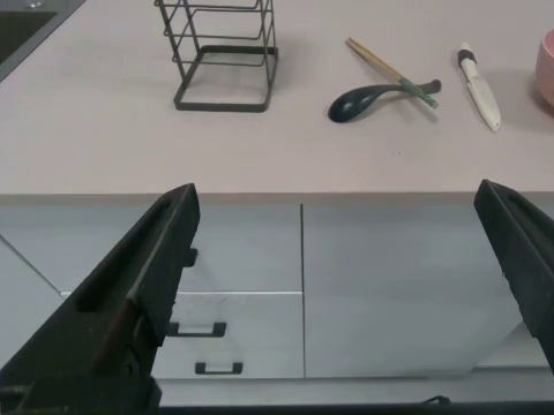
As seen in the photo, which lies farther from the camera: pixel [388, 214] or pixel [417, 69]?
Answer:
pixel [417, 69]
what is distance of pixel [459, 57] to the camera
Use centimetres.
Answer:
52.9
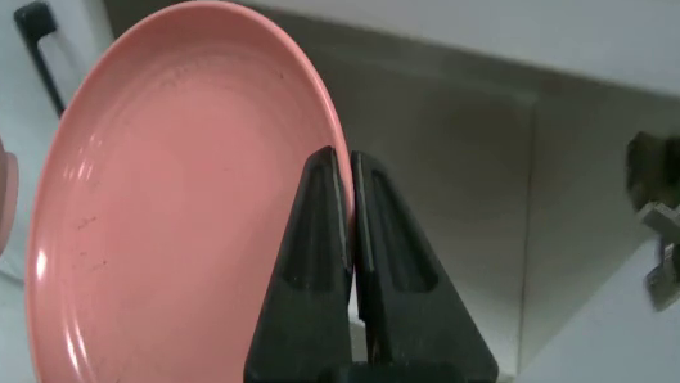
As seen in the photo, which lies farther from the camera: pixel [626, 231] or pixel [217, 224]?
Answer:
pixel [626, 231]
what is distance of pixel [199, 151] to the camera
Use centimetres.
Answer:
16.5
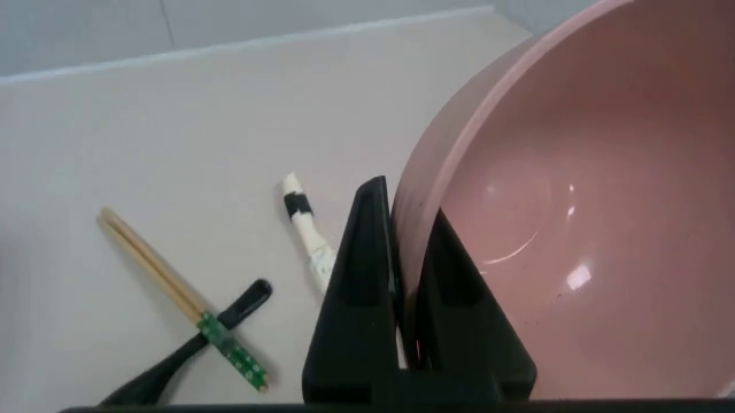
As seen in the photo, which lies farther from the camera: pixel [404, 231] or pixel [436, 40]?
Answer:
pixel [436, 40]
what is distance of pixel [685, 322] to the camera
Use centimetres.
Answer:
13.9
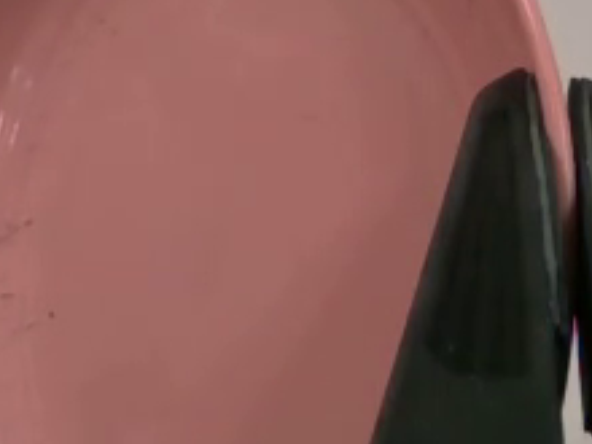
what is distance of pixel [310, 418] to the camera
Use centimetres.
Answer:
15.7
